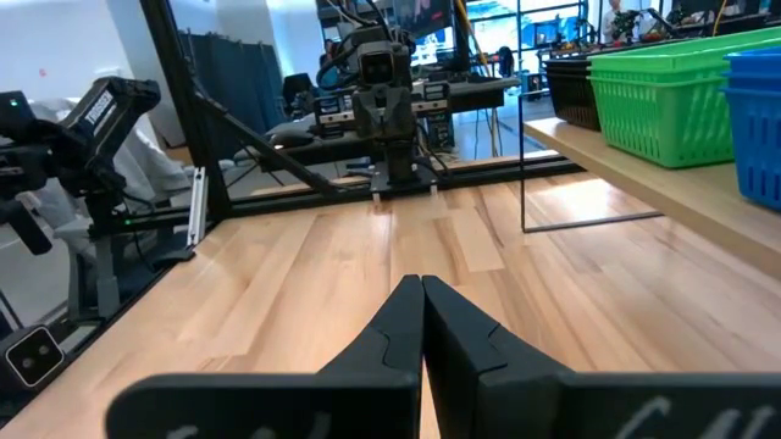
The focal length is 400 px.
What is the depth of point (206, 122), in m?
0.72
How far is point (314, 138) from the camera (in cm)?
107.8
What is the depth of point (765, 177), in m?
0.18
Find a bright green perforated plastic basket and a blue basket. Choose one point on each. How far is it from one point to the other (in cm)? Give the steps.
Bright green perforated plastic basket: pixel (663, 110), depth ≈ 24.5 cm
Blue basket: pixel (754, 104), depth ≈ 17.7 cm
Gap across the image ≈ 1.8 cm
Depth gap = 24.5 - 17.7 = 6.8 cm
Total distance = √(gap across the image² + depth gap²) = √(1.8² + 6.8²) = 7.0 cm
